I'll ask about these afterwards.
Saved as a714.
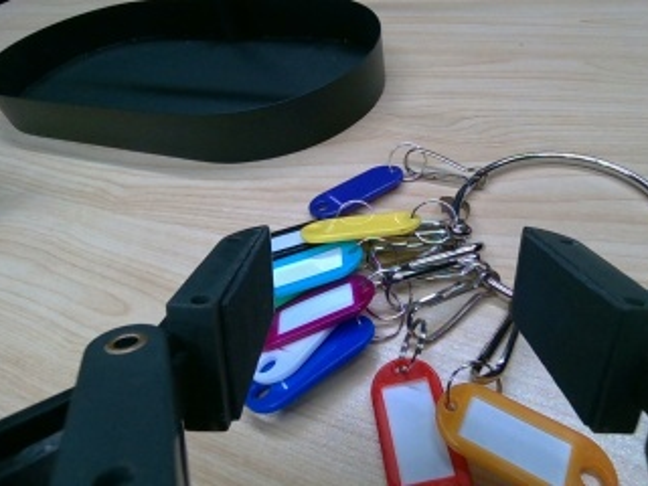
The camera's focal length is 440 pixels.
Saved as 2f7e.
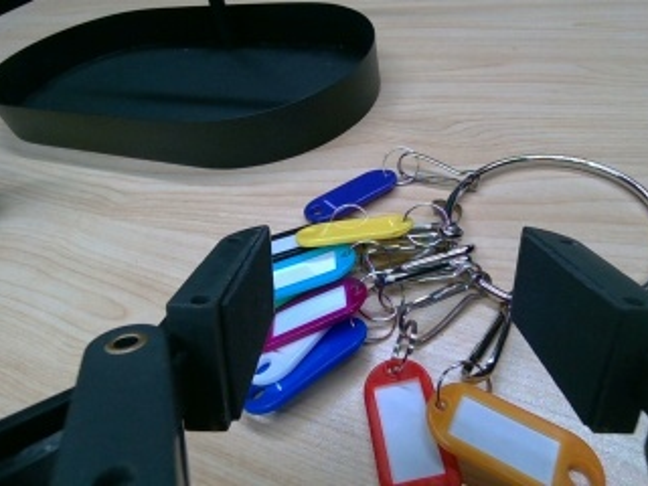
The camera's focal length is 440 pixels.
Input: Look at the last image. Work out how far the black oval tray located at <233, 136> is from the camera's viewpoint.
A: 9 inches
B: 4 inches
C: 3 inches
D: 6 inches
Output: A: 9 inches
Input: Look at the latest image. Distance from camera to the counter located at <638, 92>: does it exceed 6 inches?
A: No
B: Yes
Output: B: Yes
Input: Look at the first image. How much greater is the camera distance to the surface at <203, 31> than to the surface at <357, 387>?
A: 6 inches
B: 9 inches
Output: B: 9 inches
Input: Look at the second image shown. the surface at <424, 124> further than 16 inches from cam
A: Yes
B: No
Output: B: No
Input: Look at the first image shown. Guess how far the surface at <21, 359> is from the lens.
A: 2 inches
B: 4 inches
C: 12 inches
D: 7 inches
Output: D: 7 inches
